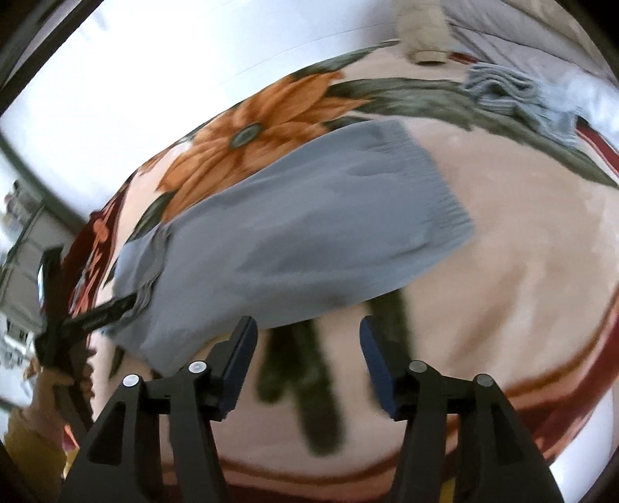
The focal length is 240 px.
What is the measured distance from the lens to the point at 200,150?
0.474 meters

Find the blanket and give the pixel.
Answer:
(522, 240)

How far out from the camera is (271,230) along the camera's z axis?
0.635 ft

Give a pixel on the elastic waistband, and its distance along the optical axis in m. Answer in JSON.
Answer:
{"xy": [433, 182], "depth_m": 0.147}

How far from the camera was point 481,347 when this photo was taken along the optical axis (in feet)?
0.385

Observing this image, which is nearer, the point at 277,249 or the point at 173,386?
the point at 173,386

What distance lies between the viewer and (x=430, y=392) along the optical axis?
0.060m

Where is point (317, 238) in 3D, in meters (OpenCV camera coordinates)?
(0.005, -0.015, 0.168)

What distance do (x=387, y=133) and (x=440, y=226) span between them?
0.104 m

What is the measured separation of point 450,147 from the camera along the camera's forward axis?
185mm

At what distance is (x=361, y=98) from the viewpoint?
0.337 meters

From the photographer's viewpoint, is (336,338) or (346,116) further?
(346,116)

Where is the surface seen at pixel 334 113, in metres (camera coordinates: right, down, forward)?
(0.041, -0.242, 0.341)

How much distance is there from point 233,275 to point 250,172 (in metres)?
0.181

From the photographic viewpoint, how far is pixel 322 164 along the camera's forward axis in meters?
0.212

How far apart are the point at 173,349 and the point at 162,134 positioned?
76.9 centimetres

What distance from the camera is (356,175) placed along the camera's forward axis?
17.8 centimetres

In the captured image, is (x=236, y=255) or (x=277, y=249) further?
(x=236, y=255)

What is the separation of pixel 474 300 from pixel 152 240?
38.7 centimetres
